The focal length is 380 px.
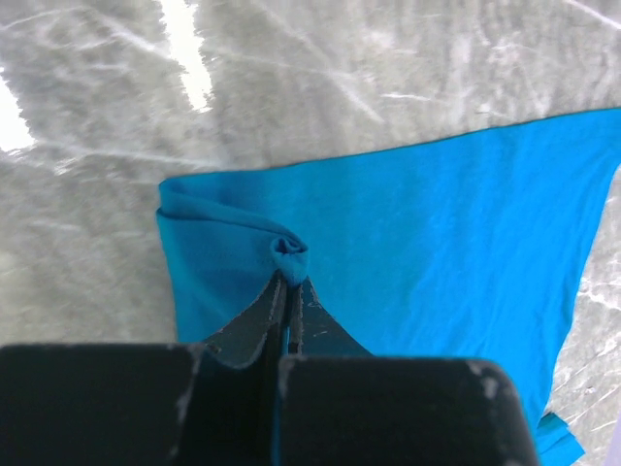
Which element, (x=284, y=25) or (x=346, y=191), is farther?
(x=346, y=191)

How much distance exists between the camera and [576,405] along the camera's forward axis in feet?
1.54

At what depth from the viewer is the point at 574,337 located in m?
0.40

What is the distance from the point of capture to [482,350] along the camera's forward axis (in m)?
0.34

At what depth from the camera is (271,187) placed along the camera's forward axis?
0.649 feet

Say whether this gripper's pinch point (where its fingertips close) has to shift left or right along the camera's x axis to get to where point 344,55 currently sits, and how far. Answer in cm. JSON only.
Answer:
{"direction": "right", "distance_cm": 2.4}

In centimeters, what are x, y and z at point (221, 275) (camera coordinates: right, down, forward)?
(-4.5, 2.0, 19.4)

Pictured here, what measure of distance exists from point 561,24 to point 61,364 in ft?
1.01

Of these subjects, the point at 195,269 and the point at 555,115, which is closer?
the point at 195,269

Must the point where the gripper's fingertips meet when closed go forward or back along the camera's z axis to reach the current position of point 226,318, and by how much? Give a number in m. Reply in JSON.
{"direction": "forward", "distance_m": 0.049}

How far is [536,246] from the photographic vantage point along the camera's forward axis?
0.31 metres

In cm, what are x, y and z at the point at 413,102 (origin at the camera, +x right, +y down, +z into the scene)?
(5.9, -7.6, 21.5)

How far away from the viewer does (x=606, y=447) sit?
573 millimetres

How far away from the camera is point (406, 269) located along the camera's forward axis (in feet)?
0.85

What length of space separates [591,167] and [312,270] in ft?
0.80

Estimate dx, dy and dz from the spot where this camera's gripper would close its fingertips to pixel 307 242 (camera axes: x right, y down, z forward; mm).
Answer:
(5, -14, 70)

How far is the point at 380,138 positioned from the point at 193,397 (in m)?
0.20

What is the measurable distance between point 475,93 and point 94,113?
20.8cm

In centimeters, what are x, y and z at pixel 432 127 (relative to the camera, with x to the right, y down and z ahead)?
(7.4, -6.4, 22.6)

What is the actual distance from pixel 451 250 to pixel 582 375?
32.0cm

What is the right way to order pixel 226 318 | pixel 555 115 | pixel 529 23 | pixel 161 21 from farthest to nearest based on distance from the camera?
pixel 555 115 > pixel 529 23 > pixel 226 318 > pixel 161 21

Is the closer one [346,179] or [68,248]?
[68,248]

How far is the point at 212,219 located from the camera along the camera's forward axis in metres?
0.19

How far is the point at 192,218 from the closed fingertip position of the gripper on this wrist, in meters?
0.07

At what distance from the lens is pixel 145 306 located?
0.644ft

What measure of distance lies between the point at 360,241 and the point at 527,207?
5.72 inches

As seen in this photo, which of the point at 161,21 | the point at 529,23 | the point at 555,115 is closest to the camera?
the point at 161,21
